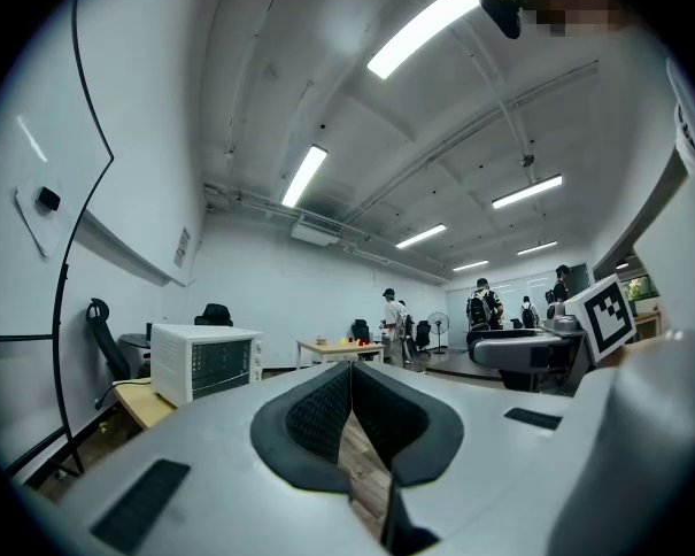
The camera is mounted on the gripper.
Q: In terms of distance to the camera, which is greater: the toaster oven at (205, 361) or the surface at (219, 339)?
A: toaster oven at (205, 361)
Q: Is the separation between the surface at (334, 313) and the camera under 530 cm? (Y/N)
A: Y.
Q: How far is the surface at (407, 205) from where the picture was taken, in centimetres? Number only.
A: 352.2
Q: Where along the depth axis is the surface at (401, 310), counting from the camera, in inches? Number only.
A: 107.9
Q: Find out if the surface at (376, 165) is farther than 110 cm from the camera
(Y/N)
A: Y.
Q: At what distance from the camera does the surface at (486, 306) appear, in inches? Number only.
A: 83.9
